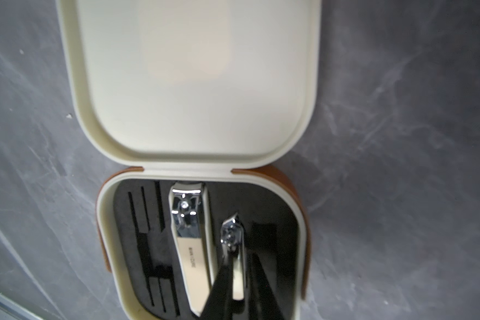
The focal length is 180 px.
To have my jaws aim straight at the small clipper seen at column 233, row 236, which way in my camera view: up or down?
up

